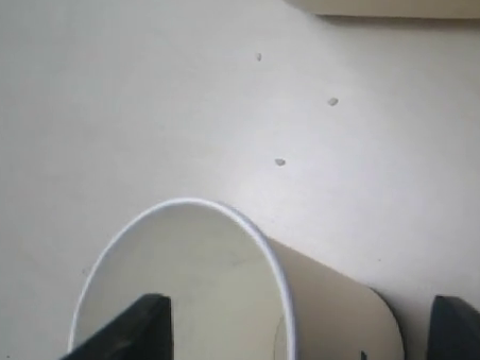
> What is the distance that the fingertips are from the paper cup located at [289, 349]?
0.6 inches.
